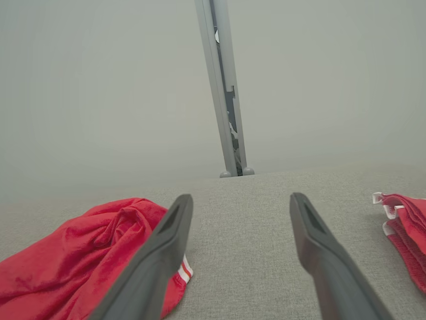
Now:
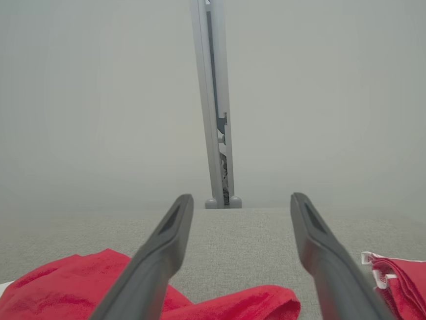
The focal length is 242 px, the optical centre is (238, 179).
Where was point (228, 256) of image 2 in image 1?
[253, 210]
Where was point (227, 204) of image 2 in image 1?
[240, 175]
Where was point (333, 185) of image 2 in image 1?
[341, 148]
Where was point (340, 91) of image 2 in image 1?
[344, 53]
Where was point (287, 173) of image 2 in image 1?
[296, 140]
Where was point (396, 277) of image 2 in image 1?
[404, 207]
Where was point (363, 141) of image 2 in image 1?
[368, 102]
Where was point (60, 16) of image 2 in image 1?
[64, 3]
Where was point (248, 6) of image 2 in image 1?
out of view
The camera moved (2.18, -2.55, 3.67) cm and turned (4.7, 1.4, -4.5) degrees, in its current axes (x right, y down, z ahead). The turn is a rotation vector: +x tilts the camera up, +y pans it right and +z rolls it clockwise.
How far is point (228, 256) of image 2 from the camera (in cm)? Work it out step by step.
Match in image 1: (253, 210)
Lens distortion: small
Without the rotation = (253, 210) rotated by (-4.7, -1.4, 4.5) degrees = (244, 231)
Shift in y = 231 − 256 = -25 px
Pixels from centre = 231 − 179 = 52 px
Depth = (focal length × move down − pixels from centre × move ahead) ÷ shift = (242 × (-2.55) − 52 × 3.67) ÷ (-25) = (-617.1 − 190.84) ÷ (-25) = -807.94 ÷ (-25) = 32.3 cm
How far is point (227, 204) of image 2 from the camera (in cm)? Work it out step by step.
Match in image 1: (240, 175)
Lens distortion: small
Without the rotation = (240, 175) rotated by (-4.7, -1.4, 4.5) degrees = (234, 195)
Shift in y = 195 − 204 = -9 px, too small to triangulate
Depth ≈ 78.2 cm
